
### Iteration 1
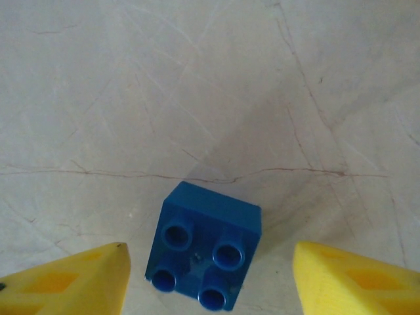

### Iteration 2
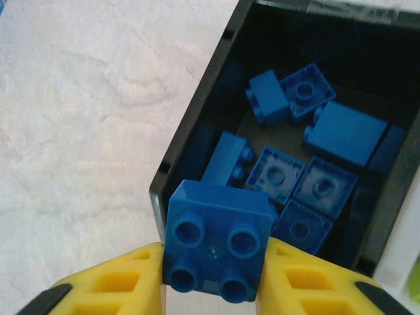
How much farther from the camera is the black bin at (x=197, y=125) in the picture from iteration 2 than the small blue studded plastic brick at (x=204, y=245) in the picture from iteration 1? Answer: 77 mm.
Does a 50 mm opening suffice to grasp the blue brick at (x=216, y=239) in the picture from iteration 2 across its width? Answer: Yes.
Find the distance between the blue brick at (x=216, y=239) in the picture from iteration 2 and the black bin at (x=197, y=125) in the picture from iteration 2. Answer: Approximately 92 mm.
